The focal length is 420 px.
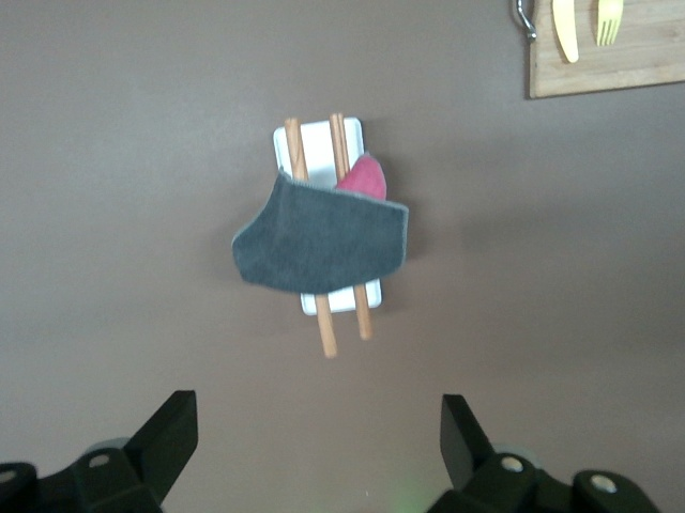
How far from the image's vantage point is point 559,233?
1.765 feet

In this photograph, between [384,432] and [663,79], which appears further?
[384,432]

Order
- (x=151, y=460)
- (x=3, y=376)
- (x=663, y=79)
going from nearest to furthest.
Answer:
(x=151, y=460), (x=663, y=79), (x=3, y=376)

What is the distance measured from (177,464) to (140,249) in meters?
0.46

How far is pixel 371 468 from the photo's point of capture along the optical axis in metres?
0.63

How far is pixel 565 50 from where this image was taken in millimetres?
464

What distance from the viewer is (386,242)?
1.373 feet

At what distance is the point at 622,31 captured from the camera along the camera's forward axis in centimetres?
46.2

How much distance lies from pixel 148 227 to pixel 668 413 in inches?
30.93

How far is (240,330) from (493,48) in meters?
0.48

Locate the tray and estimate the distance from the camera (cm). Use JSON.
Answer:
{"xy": [320, 140], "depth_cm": 49.6}

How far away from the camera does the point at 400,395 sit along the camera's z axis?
1.967 feet

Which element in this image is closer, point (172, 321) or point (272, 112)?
point (272, 112)

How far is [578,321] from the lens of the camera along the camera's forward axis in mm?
571

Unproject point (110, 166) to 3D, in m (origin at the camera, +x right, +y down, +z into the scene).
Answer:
(-0.289, -0.117, 0.507)

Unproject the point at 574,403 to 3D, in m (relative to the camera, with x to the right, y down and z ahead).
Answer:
(0.337, 0.210, 0.606)

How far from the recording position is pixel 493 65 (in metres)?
0.48

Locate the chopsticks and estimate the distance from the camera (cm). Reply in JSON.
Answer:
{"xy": [326, 332], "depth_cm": 44.0}

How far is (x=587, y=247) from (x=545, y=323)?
116 millimetres
